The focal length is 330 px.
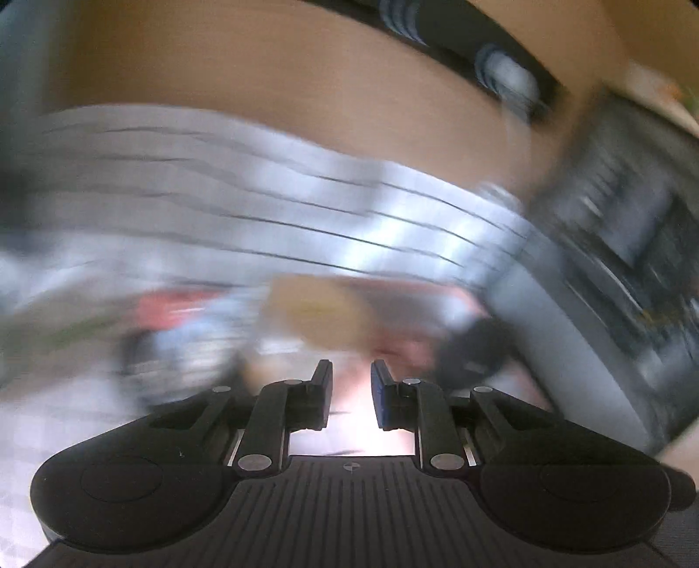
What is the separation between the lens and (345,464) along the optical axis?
61 mm

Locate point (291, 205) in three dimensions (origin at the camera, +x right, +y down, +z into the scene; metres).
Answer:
(-0.061, -0.087, 0.327)

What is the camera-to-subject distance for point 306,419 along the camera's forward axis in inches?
3.75

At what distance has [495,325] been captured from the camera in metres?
0.30

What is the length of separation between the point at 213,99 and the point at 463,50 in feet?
0.86

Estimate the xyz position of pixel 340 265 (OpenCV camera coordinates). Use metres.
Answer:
(-0.013, -0.029, 0.401)

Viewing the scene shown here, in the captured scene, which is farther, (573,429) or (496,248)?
(496,248)

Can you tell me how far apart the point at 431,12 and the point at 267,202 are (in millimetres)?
264

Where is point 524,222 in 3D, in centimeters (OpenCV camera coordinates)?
(23.9, -9.2, 39.9)

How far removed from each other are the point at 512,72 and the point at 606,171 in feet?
0.56

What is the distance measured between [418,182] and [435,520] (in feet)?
1.25

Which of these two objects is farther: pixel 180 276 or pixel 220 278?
pixel 220 278

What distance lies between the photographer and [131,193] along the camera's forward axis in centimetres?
23.9

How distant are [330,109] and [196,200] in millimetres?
161

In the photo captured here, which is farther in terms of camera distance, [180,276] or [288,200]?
[288,200]

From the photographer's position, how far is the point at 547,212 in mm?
369

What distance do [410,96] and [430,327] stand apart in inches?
10.66

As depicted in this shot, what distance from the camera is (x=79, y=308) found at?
0.21 metres

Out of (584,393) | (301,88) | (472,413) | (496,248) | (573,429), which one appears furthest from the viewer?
(496,248)

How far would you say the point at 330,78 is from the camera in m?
0.28

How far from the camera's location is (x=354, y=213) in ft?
1.21

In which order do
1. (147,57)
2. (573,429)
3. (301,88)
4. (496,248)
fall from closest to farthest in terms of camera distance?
(573,429)
(147,57)
(301,88)
(496,248)

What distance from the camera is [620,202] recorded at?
0.28 metres
